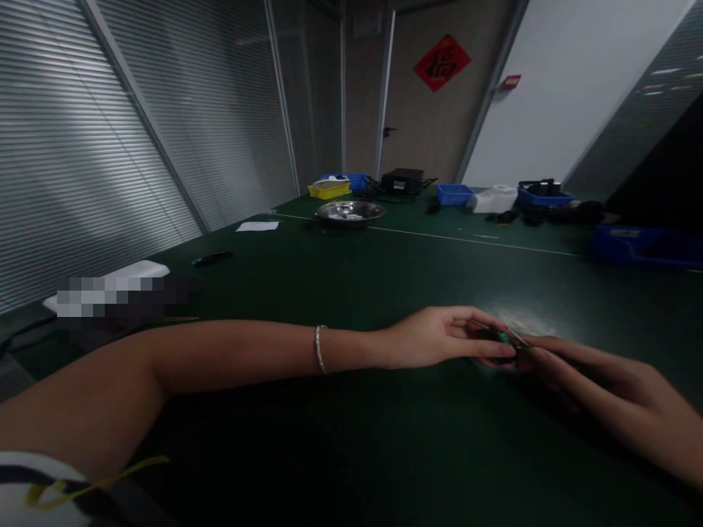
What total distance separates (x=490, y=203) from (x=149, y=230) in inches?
71.86

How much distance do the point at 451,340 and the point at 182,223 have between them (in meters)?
1.847

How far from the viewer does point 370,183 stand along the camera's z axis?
947 millimetres

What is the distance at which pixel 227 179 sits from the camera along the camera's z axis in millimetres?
1611

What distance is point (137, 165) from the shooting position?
1083mm

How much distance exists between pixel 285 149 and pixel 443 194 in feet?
6.105

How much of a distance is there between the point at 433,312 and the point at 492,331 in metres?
0.062

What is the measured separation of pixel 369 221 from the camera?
0.624 metres

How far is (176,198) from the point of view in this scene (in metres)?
1.341

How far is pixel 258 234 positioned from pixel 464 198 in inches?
26.50

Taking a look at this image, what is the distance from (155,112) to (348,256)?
1.471 metres

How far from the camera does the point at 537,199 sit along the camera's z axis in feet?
2.392

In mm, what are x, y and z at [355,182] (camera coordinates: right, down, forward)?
(17, -467, 966)

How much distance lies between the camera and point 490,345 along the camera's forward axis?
0.229 metres

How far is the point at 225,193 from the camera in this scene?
5.315ft

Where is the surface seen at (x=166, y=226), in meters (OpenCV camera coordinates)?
(-1.240, -0.332, 1.401)

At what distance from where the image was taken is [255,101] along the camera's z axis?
4.957 ft

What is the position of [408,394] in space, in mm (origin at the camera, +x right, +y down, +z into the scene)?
(57, 179, 252)
